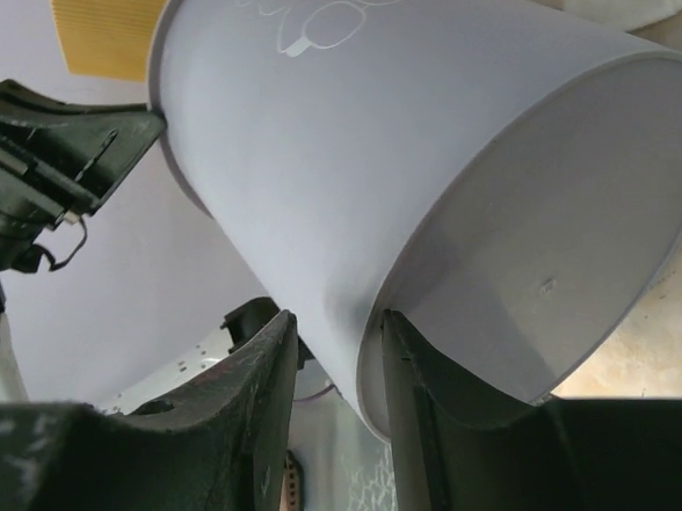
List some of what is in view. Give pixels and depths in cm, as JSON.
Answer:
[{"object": "container", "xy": [364, 136], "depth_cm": 15.1}]

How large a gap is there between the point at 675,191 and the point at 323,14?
16.8 centimetres

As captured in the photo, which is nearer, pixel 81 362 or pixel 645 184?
pixel 645 184

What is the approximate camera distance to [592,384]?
0.957 ft

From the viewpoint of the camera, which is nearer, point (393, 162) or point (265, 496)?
point (265, 496)

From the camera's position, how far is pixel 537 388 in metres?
0.236

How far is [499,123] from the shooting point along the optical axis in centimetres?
12.2

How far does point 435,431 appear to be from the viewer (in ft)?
0.201

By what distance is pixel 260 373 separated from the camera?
0.095 metres

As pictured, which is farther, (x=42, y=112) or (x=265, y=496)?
(x=42, y=112)

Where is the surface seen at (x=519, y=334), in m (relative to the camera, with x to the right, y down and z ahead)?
(0.081, 0.036, 0.203)

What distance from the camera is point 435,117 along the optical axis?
136 millimetres

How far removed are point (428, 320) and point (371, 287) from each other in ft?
0.115

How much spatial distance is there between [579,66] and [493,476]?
0.118 meters

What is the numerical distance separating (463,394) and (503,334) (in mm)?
130

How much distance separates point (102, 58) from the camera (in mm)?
499

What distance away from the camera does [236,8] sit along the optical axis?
23.8 cm

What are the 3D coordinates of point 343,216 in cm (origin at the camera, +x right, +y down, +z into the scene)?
(0.1, -1.3, 15.2)
